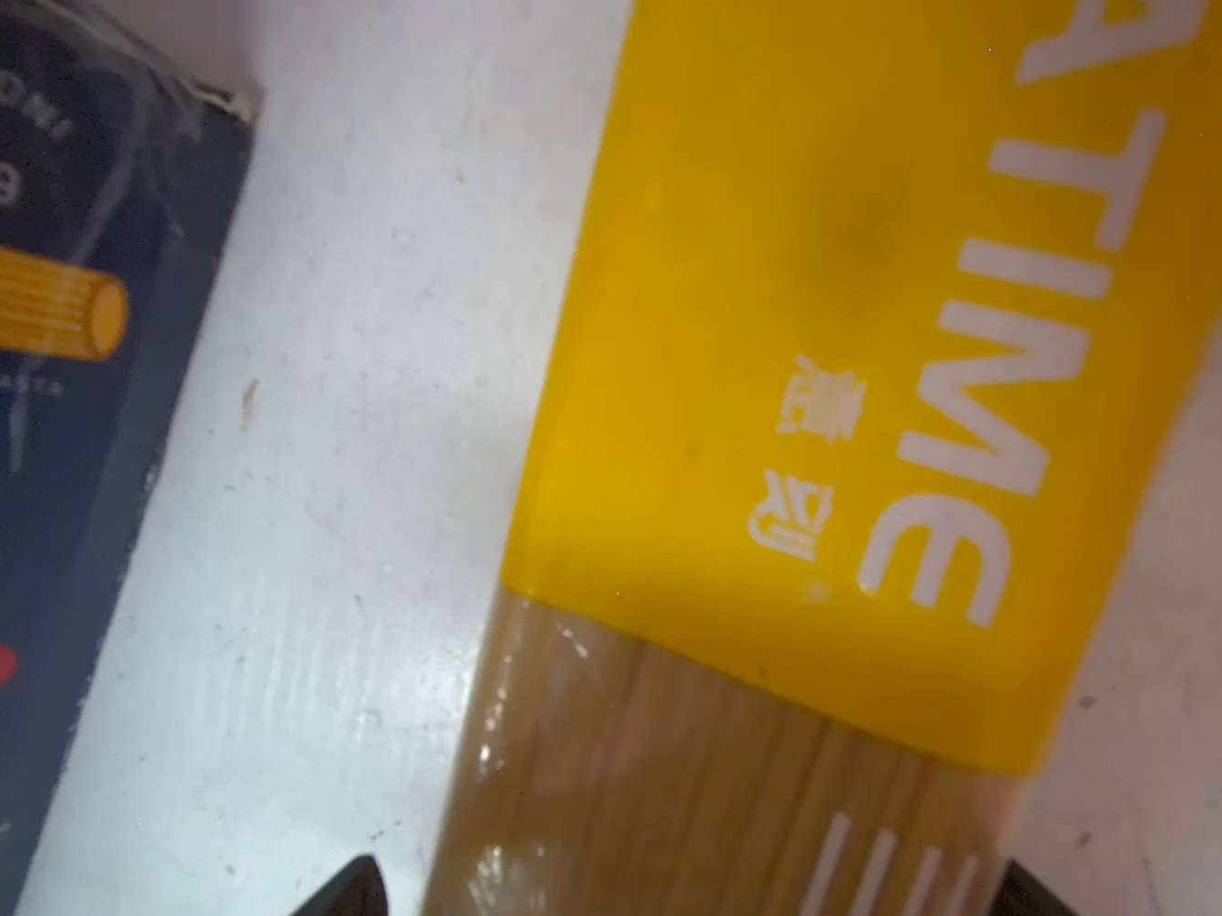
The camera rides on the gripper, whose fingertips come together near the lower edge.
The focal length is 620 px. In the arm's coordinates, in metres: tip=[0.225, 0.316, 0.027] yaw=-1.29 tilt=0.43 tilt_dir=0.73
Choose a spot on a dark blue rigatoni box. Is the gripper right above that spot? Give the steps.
Dark blue rigatoni box: pixel (33, 168)
Going straight down, the gripper lands at: (678, 833)
Offset right in the picture ≈ -0.082 m
Offset up in the picture ≈ 0.098 m
Picture right, in the arm's axes = (cos(yaw), sin(yaw)) = (cos(-1.29), sin(-1.29)) = (0.277, -0.961)
Picture up, in the arm's axes = (-sin(yaw), cos(yaw)) = (0.961, 0.277)
Move = offset right * picture right + offset up * picture up = -0.082 * (0.277, -0.961) + 0.098 * (0.961, 0.277) = (0.071, 0.106) m
Goal = tip + move = (0.225, 0.316) + (0.071, 0.106) = (0.296, 0.422) m
Distance to move = sqrt(0.071^2 + 0.106^2) = 0.128 m
Lined up (within 0.02 m)? 0.128 >= 0.02, so no
